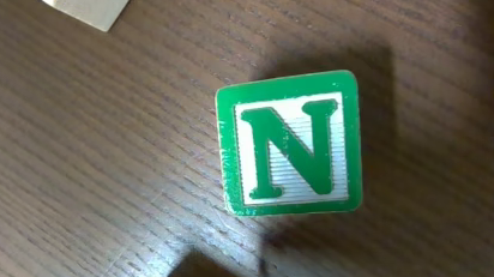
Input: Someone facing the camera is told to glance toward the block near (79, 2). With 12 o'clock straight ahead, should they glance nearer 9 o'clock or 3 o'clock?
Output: 3 o'clock.
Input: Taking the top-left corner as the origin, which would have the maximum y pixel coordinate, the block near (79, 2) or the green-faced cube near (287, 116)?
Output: The green-faced cube.
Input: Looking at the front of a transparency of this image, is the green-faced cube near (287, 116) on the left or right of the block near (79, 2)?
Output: Right.
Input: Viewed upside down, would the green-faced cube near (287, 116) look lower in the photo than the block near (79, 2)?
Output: No.
